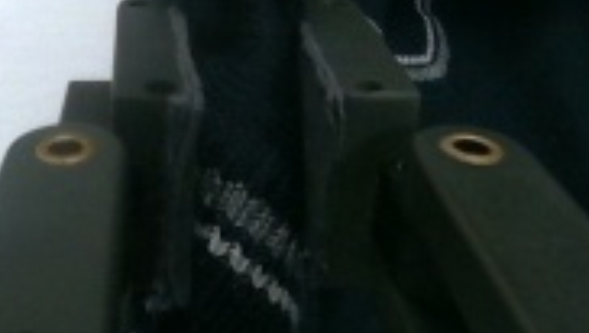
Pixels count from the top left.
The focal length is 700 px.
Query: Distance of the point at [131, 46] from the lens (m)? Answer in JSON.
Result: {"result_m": 0.097}
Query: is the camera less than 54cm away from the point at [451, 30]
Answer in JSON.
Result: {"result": true}
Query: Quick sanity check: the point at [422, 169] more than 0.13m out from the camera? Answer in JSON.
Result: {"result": false}
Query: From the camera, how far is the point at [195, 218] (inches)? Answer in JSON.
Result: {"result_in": 3.8}
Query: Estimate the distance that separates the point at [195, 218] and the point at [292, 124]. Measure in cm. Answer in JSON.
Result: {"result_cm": 2.0}
